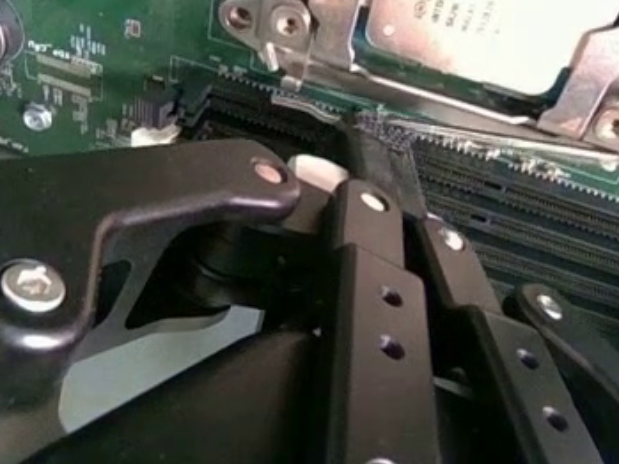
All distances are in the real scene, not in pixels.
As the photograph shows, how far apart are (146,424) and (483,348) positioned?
0.048 metres

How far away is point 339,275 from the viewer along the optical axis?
0.309 ft

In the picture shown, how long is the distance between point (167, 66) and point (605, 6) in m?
0.097

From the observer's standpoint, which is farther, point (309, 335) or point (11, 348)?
point (309, 335)

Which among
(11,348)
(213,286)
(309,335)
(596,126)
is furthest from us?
(596,126)

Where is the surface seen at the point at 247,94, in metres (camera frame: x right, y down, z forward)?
(-0.014, -0.032, 0.159)

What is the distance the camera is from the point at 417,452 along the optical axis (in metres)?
0.069

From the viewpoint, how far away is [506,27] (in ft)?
0.423

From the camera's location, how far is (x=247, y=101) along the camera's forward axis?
160 millimetres

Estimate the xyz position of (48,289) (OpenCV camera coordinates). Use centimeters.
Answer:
(-2.7, 0.6, 7.2)

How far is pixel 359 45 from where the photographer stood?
14.2 centimetres

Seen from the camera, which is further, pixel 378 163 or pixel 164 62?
pixel 164 62

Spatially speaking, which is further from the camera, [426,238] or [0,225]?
[426,238]

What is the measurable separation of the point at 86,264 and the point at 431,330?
5.6cm

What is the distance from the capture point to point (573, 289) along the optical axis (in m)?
0.173

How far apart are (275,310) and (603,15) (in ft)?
0.259

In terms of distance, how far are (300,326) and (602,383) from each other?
47 millimetres

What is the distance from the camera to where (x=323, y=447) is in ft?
0.220

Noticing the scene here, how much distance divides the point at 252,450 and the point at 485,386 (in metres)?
0.035

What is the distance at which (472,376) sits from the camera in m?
0.096

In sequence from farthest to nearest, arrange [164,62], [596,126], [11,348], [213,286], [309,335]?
[164,62]
[596,126]
[213,286]
[309,335]
[11,348]

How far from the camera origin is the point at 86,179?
0.091 m

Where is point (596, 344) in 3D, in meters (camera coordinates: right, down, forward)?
(0.047, 0.018, 0.115)
